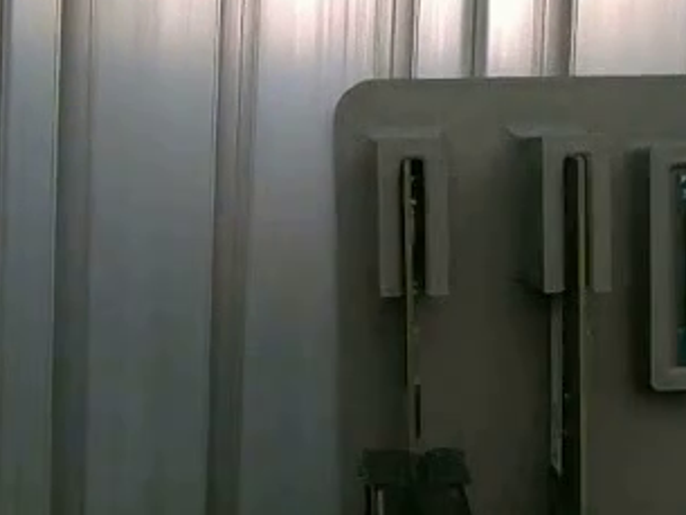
Which is at less depth: pixel (142, 511) or pixel (385, 268)? -> pixel (385, 268)
How far from the camera would you say pixel (421, 104) is? (in centimeters) No need to be exact. Say it as you would aloud. -> twenty-one centimetres
How far off is pixel (421, 104) from pixel (142, 511)? (in centimeters) No need to be exact. Say it as you would aloud. -> twelve centimetres
the depth at pixel (504, 288)? (in centimeters) No need to be exact. Say it as you would aloud. -> twenty-two centimetres
